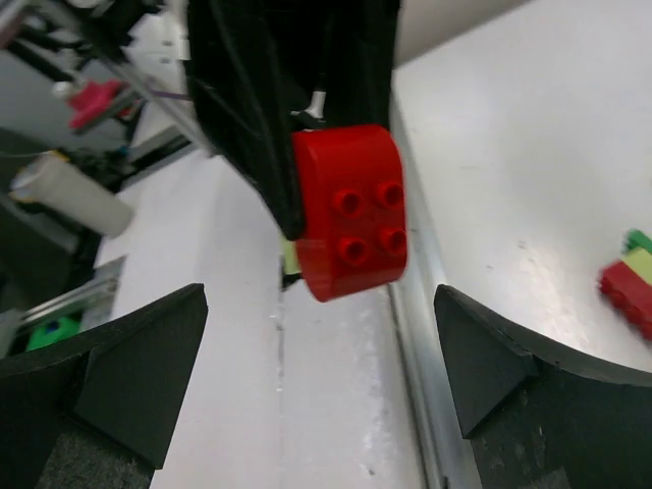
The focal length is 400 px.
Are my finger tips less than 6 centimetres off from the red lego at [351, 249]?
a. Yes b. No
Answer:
a.
